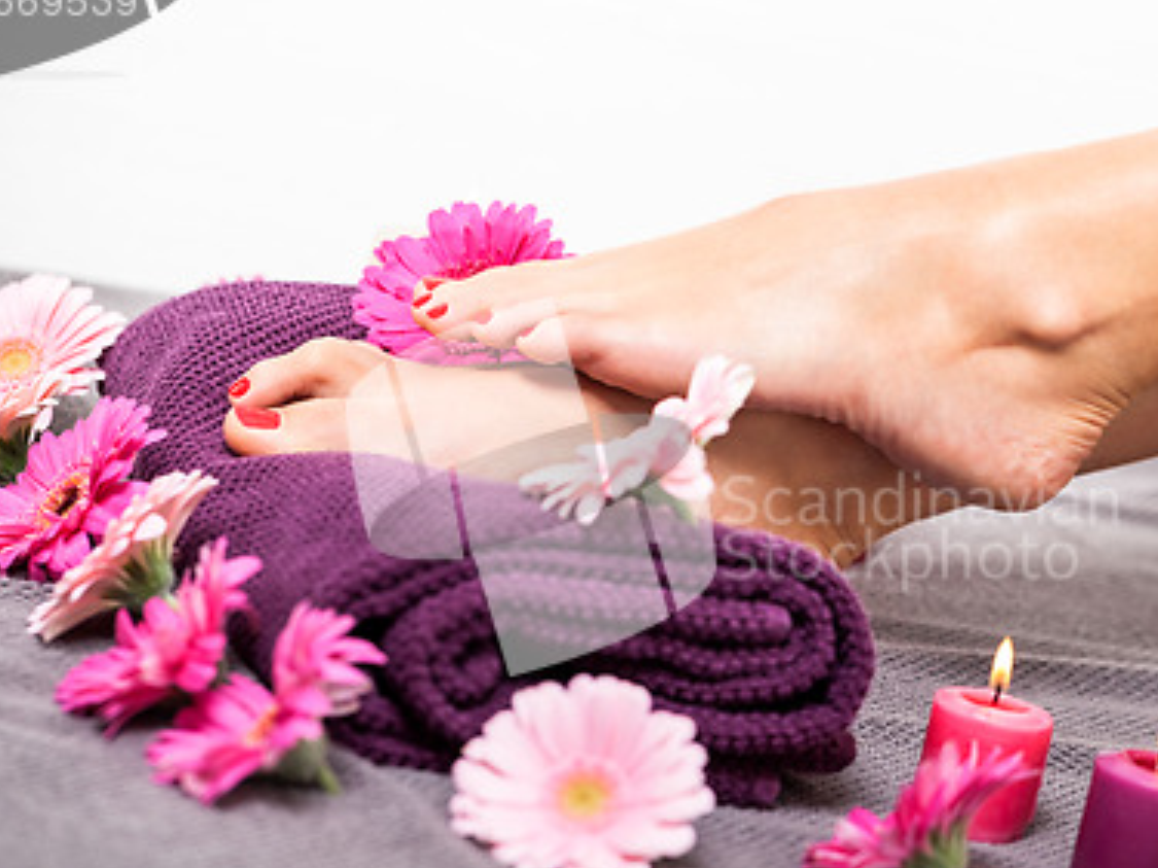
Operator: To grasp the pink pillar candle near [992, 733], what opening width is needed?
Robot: 1.7 inches
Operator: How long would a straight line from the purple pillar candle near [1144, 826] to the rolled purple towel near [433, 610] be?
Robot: 8.6 inches
